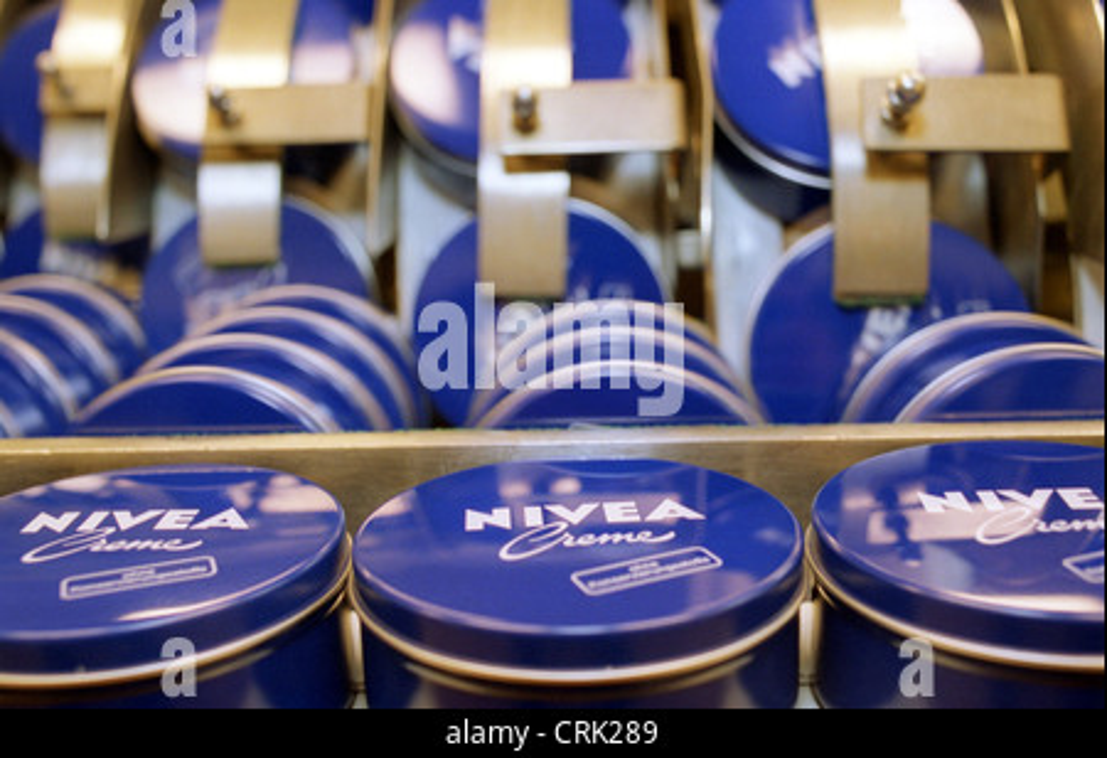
distance camera to the blue nivea tin @ (x=579, y=589): 253 mm
the blue nivea tin @ (x=579, y=589) length estimate: 93 mm
